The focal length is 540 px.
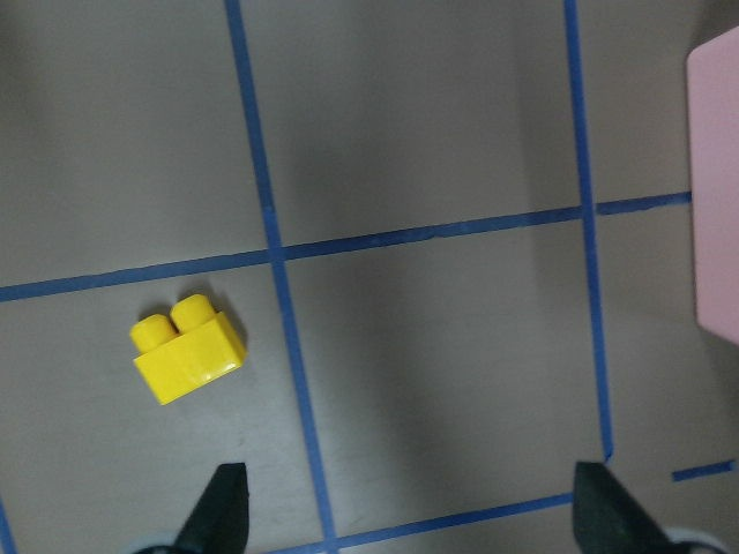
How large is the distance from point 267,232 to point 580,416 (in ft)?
0.981

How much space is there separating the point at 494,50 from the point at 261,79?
0.524ft

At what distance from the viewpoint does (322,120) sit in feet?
1.218

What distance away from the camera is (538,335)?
43.2cm

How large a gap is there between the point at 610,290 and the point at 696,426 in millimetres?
158

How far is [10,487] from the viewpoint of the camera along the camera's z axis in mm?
420

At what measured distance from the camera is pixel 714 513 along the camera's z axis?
1.628ft

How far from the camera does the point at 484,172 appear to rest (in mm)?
392

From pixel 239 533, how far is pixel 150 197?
29.9 cm

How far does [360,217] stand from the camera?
392mm

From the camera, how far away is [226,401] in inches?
16.54

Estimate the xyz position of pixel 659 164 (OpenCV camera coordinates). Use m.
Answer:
(0.211, -0.084, 0.404)

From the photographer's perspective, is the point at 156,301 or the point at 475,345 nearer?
the point at 156,301

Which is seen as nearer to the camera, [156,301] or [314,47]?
[314,47]

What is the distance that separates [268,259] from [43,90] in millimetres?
180

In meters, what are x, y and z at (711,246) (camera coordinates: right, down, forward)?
(0.250, -0.022, 0.404)

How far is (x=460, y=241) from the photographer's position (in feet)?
1.328

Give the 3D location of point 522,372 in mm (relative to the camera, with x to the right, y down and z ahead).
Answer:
(117, 79, 439)

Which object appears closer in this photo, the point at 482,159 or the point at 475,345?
the point at 482,159

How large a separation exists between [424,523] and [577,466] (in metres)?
0.364

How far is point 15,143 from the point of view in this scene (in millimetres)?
355
